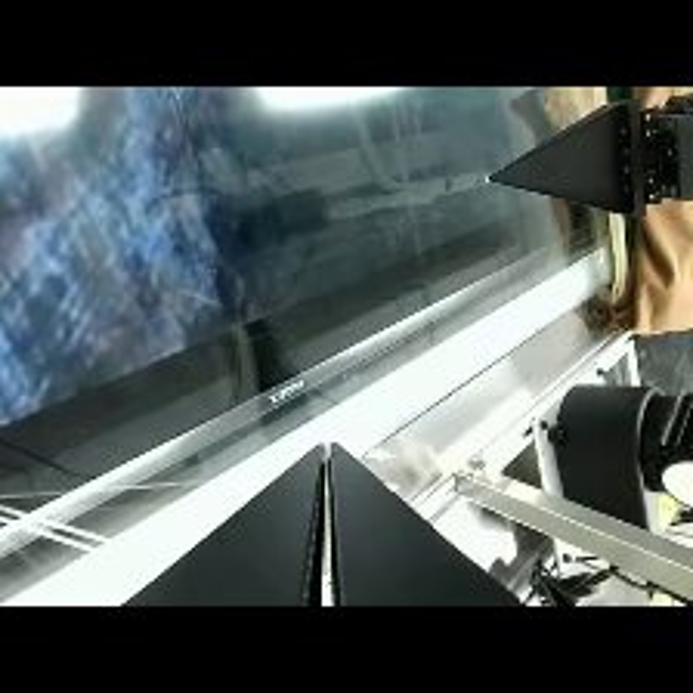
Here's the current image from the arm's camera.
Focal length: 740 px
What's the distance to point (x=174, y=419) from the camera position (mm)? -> 385
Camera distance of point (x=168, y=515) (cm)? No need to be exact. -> 38
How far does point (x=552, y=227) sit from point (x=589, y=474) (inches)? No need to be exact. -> 9
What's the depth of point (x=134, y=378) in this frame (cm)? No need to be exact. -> 37
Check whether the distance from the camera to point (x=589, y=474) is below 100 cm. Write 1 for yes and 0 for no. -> 1
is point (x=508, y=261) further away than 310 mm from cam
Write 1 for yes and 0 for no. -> 1
